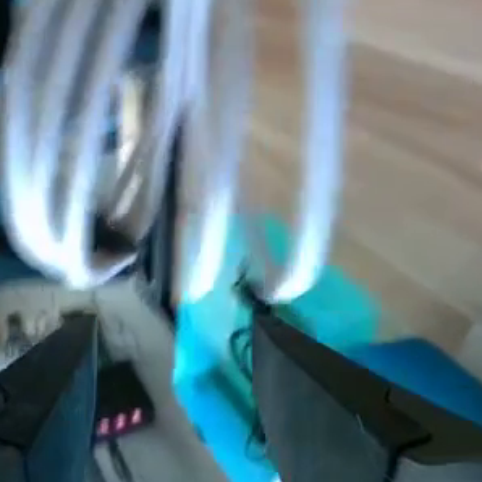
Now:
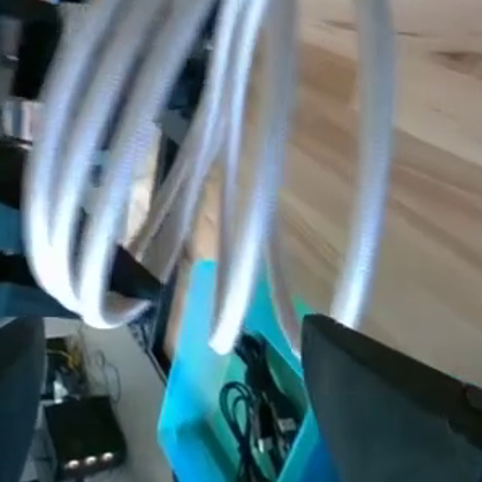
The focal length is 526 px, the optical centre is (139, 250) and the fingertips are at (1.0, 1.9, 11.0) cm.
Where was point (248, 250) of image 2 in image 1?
[223, 186]
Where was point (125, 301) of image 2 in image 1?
[112, 257]
